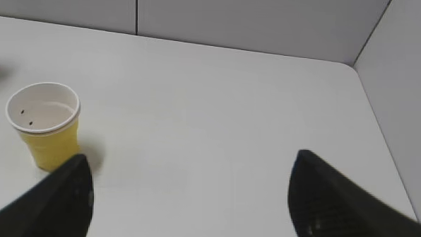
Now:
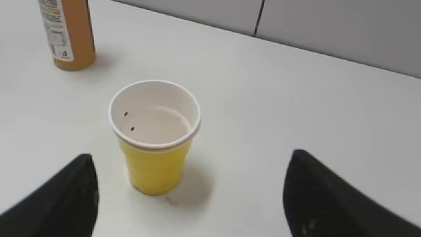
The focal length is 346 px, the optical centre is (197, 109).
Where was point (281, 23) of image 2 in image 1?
[154, 22]
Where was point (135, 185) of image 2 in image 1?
[40, 166]
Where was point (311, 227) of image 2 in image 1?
on the gripper
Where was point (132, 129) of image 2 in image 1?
[30, 123]
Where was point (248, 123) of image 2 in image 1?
[132, 105]
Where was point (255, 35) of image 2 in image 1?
[136, 33]
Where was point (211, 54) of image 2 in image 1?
[99, 54]
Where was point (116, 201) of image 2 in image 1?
[27, 180]
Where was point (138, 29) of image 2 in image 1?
[30, 40]
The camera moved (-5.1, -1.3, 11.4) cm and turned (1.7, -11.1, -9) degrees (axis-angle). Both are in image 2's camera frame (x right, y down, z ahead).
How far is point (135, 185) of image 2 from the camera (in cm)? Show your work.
Match in image 1: (40, 166)
Lens distortion: small
With the camera's turn undone = (40, 166) rotated by (-1.7, 11.1, 9) degrees = (107, 154)
Parallax in y = 154 - 185 = -31 px
Pixels from centre = 154 - 109 = 45 px
Depth = (focal length * move down - pixels from centre * move ahead) / parallax = (346 * (-1.3) - 45 * 11.4) / (-31) = (-449.8 - 513) / (-31) = -962.8 / (-31) = 31.1 cm
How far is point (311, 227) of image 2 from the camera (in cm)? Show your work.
Match in image 1: it moves with the camera, so can't triangulate
Depth: about 10.2 cm
